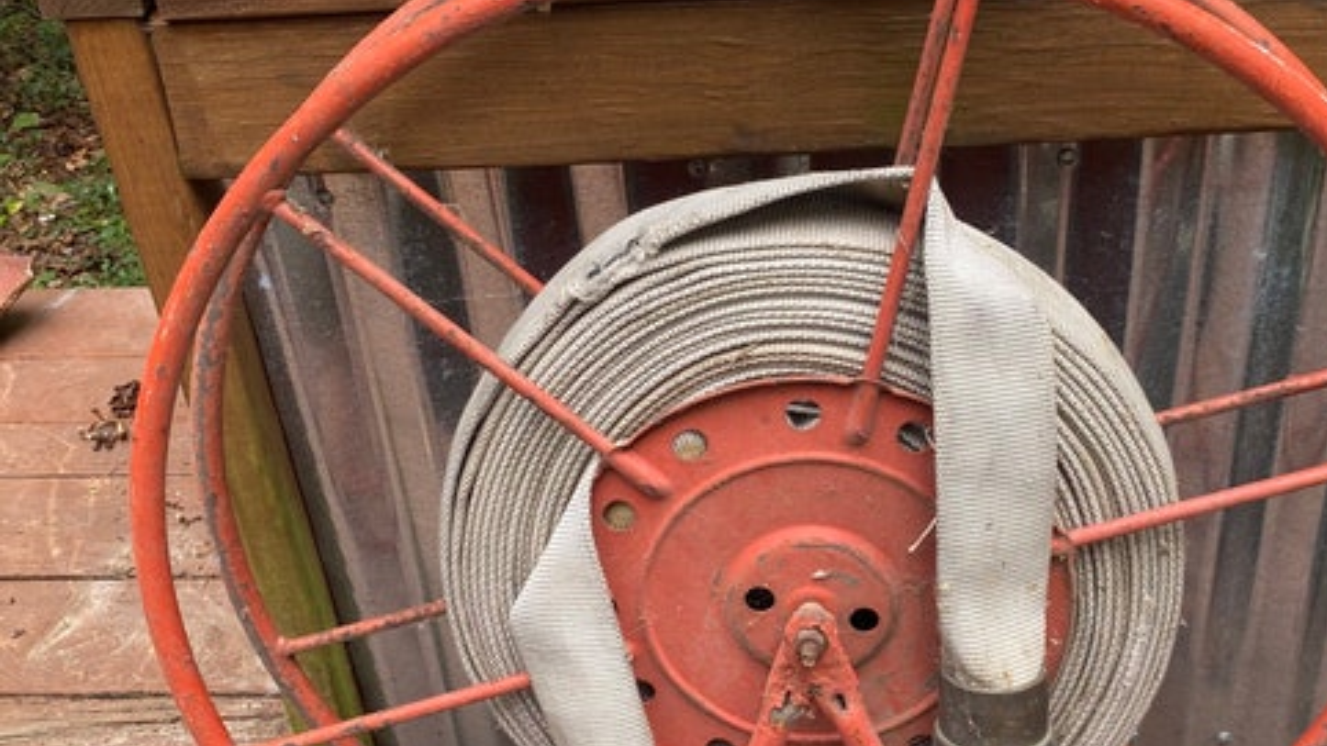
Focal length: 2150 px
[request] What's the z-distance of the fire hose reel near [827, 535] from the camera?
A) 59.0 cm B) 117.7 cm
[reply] B)
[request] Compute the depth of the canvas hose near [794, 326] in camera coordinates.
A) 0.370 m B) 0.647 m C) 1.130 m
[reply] C)
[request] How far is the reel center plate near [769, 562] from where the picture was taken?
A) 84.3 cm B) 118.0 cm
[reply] B)
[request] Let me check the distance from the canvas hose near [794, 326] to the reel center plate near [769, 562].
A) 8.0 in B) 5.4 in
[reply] B)
